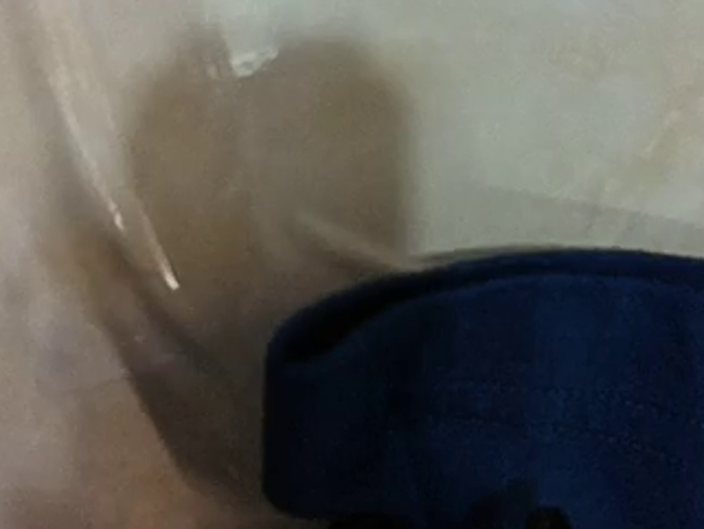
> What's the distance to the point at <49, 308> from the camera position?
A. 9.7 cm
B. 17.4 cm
A
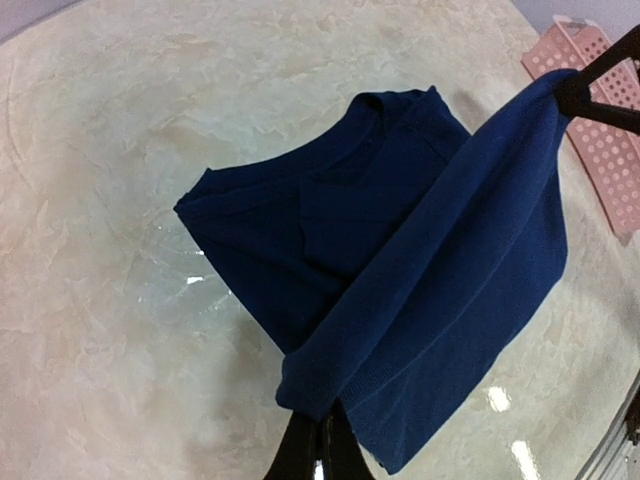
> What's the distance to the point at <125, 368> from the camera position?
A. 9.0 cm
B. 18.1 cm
B
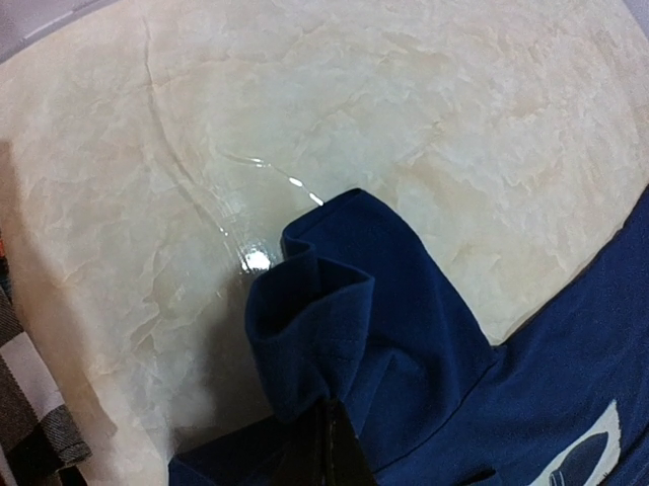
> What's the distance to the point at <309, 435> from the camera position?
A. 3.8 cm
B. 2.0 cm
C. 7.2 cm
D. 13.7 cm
C
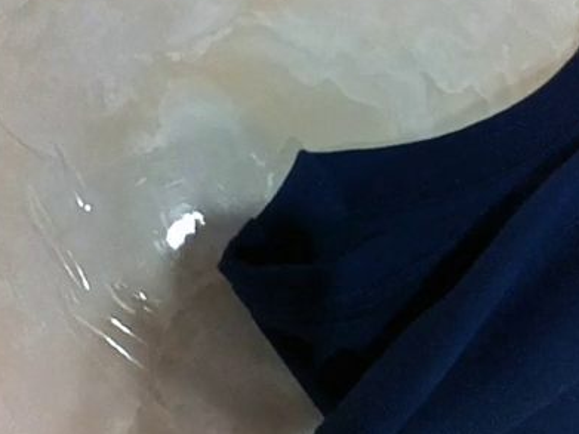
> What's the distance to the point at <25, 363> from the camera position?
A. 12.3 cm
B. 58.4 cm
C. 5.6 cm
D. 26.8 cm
A
